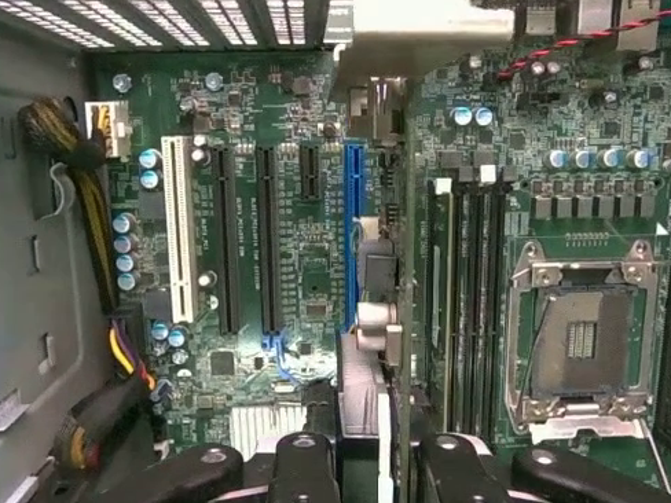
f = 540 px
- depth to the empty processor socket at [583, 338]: 0.277m
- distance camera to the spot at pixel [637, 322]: 0.278m
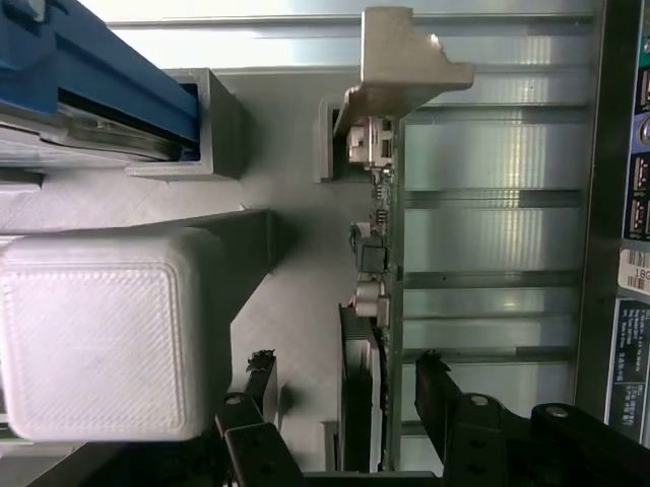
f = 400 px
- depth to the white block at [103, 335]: 0.051m
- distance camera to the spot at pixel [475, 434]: 0.086m
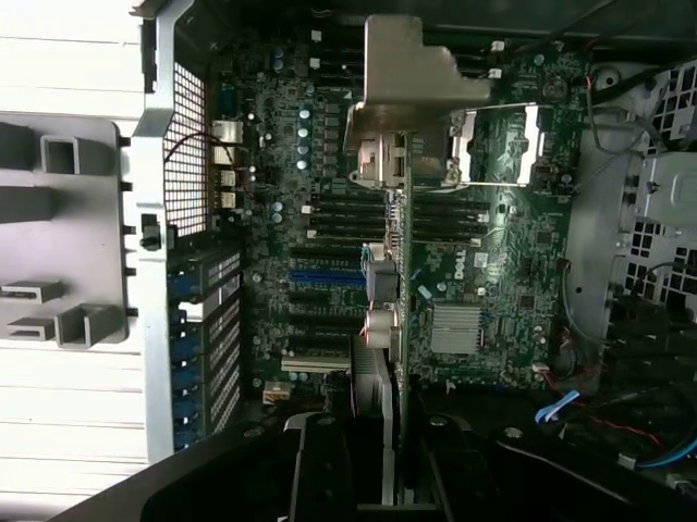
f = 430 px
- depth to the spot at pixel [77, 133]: 0.379m
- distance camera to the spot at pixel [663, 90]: 0.348m
